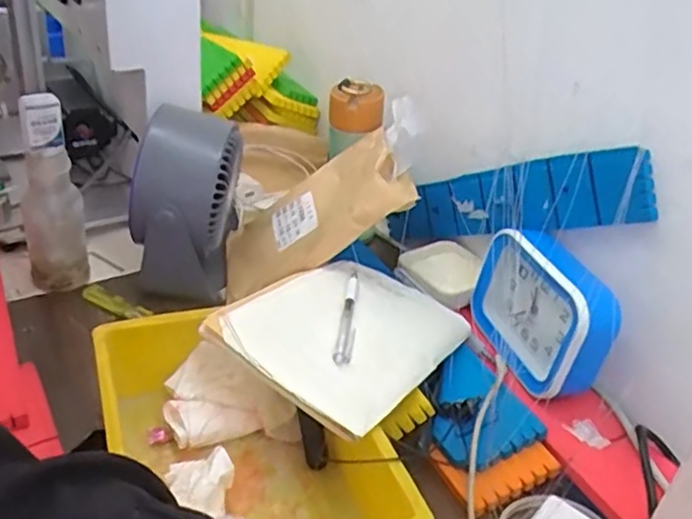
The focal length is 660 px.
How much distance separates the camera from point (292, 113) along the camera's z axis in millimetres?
904

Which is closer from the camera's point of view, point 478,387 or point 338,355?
point 338,355

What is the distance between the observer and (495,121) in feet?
2.310

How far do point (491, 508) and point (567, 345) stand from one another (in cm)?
13.9

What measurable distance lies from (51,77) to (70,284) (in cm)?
28.5

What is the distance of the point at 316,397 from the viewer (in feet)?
1.527

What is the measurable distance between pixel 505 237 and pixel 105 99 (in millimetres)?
567

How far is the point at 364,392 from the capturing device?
0.481 m

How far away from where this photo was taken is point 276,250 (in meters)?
0.665

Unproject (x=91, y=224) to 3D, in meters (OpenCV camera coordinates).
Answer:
(-0.297, -0.040, 0.749)

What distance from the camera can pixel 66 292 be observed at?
65.5cm

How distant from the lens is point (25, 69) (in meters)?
0.742

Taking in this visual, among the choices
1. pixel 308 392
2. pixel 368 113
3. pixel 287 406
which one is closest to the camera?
pixel 308 392

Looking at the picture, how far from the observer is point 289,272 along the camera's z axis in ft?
2.000

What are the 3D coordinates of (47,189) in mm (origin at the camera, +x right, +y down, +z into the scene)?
(-287, -67, 618)

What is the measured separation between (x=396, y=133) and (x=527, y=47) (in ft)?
0.526

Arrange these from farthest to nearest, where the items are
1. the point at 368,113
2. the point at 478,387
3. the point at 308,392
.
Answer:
1. the point at 368,113
2. the point at 478,387
3. the point at 308,392

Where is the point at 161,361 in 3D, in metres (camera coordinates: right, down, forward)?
(-0.152, 0.084, 0.531)

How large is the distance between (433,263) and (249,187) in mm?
269

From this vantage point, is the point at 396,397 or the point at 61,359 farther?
the point at 61,359

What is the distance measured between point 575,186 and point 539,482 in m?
0.242

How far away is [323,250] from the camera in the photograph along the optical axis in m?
0.602
